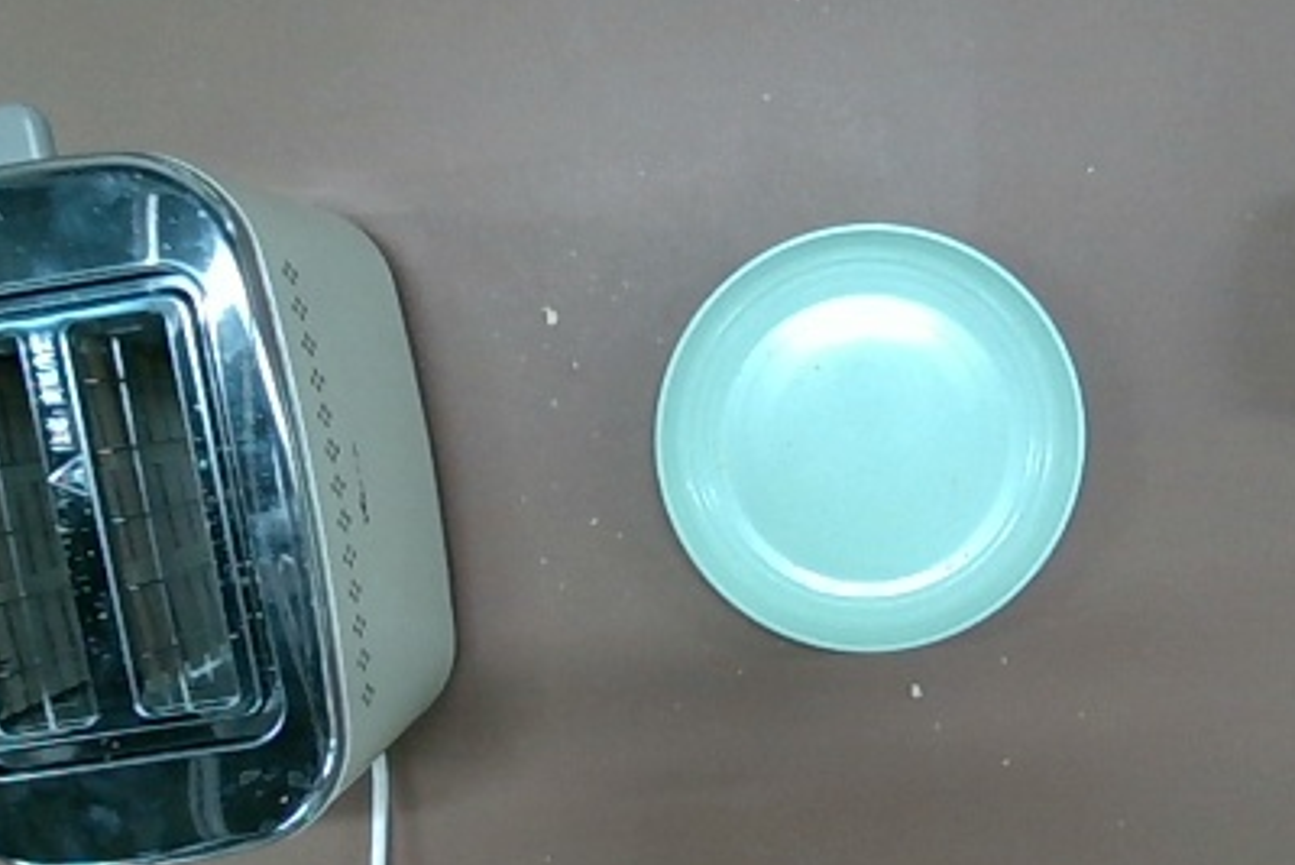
Q1. Is the horizontal gap from the toaster to the left edge bigger than half the image width?
A1. No

Q2. The toaster lands on which side, left or right, if the image is flipped top-to-bottom?
A2. Left

Q3. If the camera pans steadily, which direction, right or left, keeps the plate near [875, 413] in view the longest?
A3. Right

